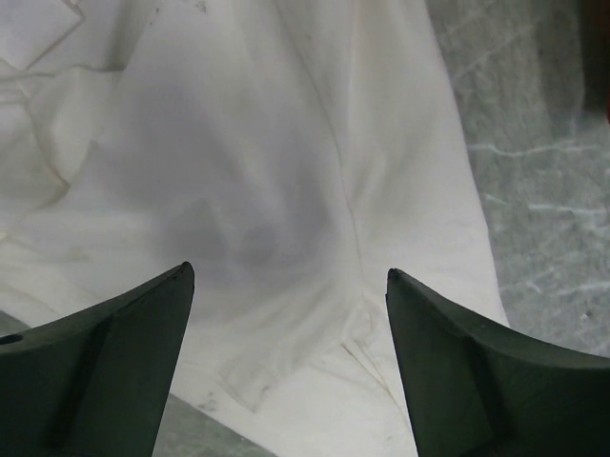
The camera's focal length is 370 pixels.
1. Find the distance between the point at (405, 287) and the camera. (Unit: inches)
4.8 inches
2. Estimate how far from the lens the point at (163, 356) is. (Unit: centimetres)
11.9 centimetres
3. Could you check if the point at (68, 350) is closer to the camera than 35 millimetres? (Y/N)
N
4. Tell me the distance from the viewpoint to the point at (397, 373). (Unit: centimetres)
32.1 centimetres
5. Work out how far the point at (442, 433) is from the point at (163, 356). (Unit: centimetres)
8.5 centimetres
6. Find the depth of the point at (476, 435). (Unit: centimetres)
7.3 centimetres
